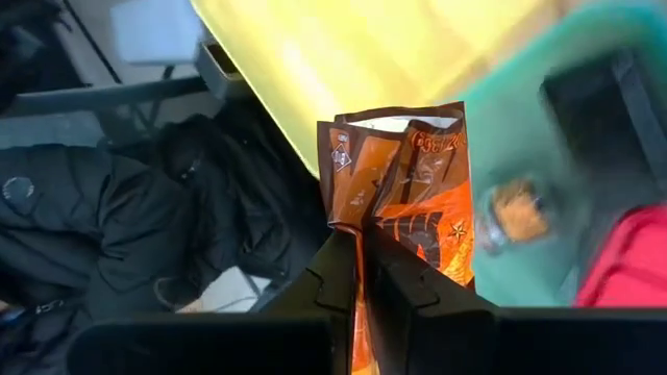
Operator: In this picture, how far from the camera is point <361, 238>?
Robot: Approx. 9.8 centimetres.
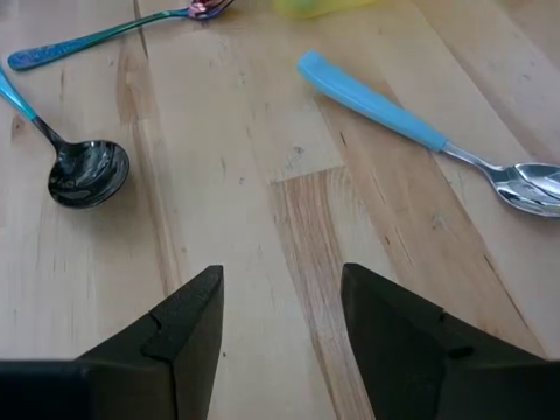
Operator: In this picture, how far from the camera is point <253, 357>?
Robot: Approx. 15.2 centimetres.
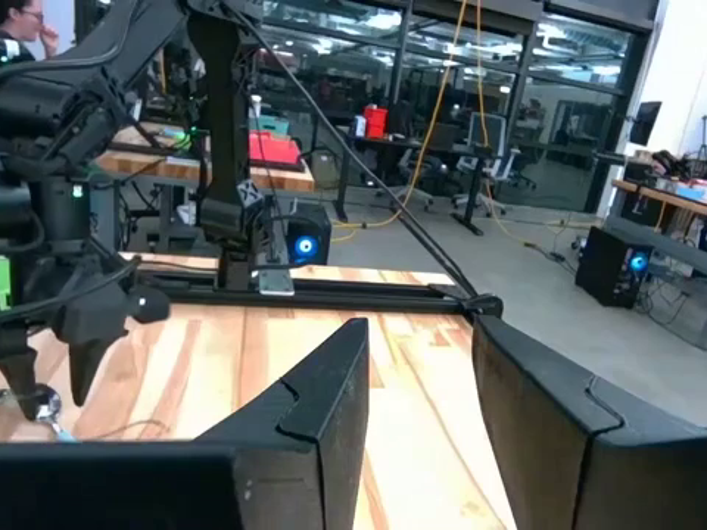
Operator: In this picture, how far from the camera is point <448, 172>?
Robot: Approx. 487.1 centimetres.
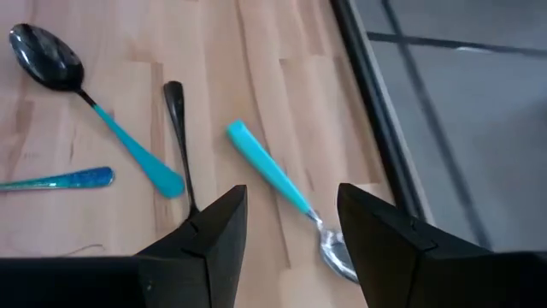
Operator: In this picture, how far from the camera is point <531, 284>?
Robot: Approx. 3.9 centimetres.
